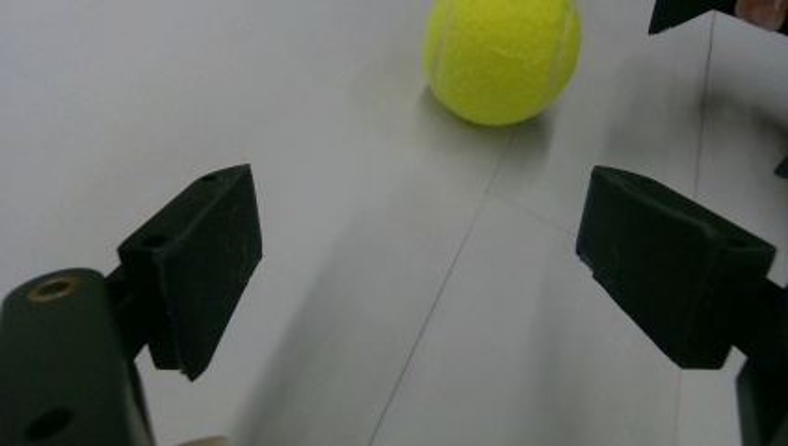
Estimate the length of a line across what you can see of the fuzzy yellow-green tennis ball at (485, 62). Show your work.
Physical size ≈ 6.1 cm
Opposite edges: (424, 62), (575, 62)
Size in pixels = 575 - 424 = 151 px
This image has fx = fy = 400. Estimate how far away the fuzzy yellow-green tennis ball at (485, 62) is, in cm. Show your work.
Depth = focal length * physical size / size in pixels = 400 * 6.1 / 151 = 16.2 cm
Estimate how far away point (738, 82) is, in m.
0.259
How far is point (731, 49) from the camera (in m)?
0.280
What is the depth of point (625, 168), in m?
0.202
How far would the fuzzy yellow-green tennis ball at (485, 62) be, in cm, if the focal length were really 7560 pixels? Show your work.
Depth = focal length * physical size / size in pixels = 7560 * 6.1 / 151 = 305.4 cm
